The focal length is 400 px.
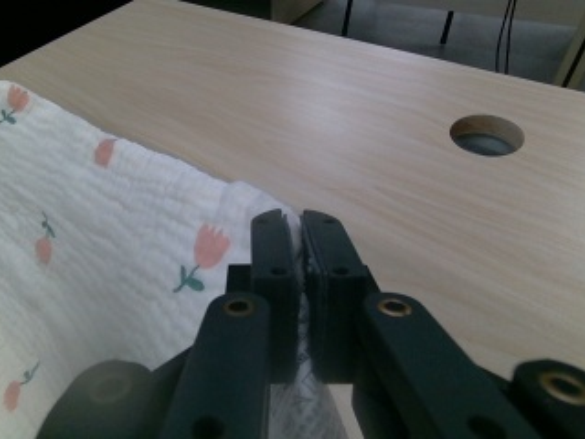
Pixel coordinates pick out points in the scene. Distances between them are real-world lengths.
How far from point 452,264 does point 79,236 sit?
203 millimetres

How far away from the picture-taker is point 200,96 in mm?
384

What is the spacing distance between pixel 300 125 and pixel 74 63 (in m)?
0.327

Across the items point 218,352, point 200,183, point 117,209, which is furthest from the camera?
point 117,209

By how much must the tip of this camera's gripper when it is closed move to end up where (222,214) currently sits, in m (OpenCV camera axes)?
(-0.022, -0.008, 0.019)

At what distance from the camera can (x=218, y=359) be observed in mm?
57

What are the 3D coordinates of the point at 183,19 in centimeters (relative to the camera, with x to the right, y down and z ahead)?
(-14.5, -26.6, 51.4)

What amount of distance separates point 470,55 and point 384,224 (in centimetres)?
160.2

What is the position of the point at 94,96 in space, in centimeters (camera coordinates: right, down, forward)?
(-21.3, -13.3, 40.8)

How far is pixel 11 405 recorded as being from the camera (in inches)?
7.44

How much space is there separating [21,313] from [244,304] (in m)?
0.209

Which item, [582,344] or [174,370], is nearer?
[174,370]

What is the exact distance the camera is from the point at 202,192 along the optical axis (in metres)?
0.145

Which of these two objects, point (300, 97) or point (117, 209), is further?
point (300, 97)

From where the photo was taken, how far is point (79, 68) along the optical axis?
1.494ft

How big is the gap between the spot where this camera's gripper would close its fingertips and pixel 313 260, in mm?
27

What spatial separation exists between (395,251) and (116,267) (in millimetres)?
159

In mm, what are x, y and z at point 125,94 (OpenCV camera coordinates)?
(-176, -132, 402)

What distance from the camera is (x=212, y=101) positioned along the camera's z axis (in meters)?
0.375

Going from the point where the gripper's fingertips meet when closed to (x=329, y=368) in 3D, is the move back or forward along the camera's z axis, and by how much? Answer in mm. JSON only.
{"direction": "back", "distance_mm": 32}

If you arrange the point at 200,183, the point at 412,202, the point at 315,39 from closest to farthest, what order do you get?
the point at 200,183
the point at 412,202
the point at 315,39

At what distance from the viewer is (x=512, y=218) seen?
9.98 inches

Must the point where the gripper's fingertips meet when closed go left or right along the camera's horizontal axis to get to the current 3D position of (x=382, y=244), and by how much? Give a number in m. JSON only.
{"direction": "right", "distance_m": 0.056}

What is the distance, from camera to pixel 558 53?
5.069ft

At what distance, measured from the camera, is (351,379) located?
0.265ft

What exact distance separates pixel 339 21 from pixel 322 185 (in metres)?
1.860
